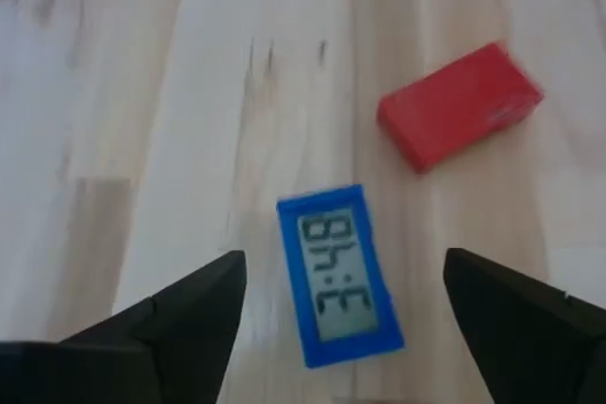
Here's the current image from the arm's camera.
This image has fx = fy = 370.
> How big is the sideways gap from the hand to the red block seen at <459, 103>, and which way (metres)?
0.050 metres right
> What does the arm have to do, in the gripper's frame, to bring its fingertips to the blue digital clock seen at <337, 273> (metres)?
0.002 metres left, 0.017 metres down, 0.025 metres forward
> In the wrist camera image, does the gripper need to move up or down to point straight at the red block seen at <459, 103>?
Up
